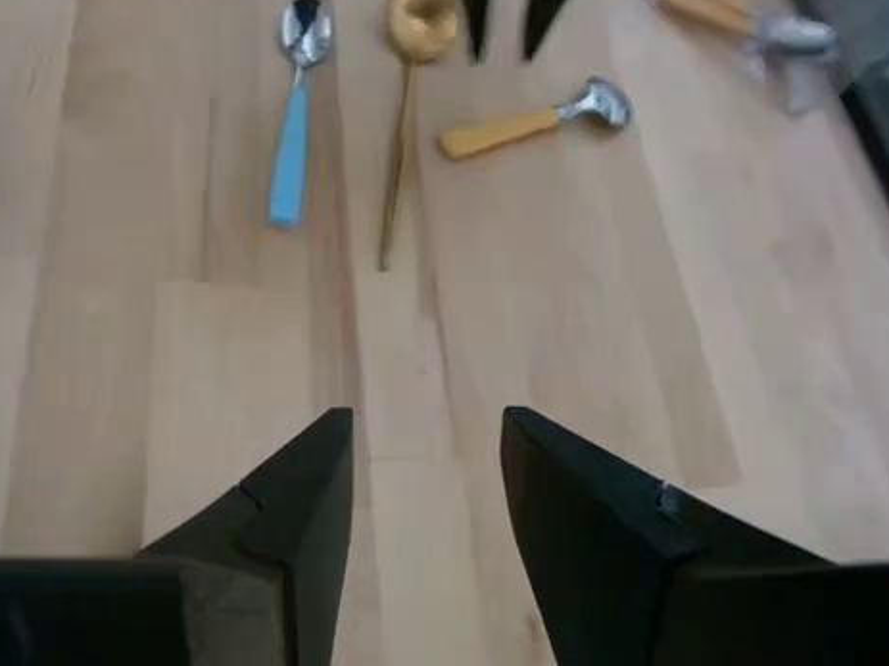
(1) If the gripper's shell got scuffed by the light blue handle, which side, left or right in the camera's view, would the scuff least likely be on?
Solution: right
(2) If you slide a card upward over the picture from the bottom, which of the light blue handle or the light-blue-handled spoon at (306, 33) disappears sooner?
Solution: the light blue handle
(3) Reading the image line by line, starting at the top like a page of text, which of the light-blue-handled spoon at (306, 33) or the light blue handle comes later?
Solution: the light blue handle
